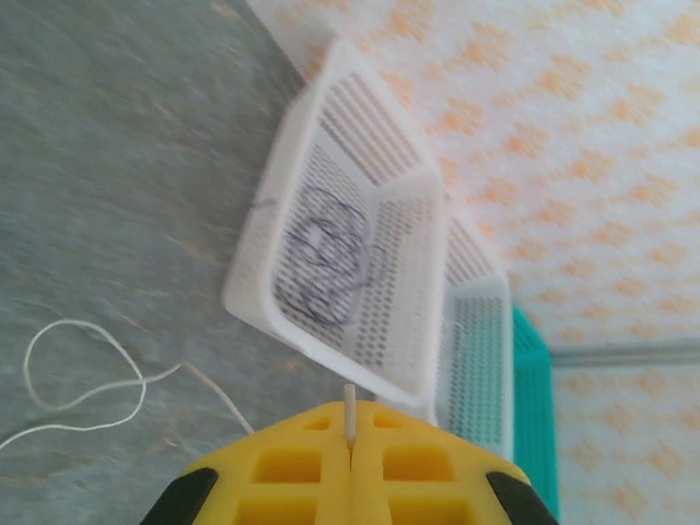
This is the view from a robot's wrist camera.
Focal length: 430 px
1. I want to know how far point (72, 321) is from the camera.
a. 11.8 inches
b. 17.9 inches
a. 11.8 inches
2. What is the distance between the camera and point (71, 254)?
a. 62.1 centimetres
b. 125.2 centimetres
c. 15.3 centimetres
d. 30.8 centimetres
d. 30.8 centimetres
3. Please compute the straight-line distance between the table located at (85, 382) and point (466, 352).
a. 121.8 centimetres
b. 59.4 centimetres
b. 59.4 centimetres
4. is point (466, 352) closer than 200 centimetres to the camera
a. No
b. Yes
b. Yes
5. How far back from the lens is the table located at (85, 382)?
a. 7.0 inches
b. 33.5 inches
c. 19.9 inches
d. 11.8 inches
d. 11.8 inches
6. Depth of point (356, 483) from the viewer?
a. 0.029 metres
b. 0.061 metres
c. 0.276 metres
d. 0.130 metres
b. 0.061 metres
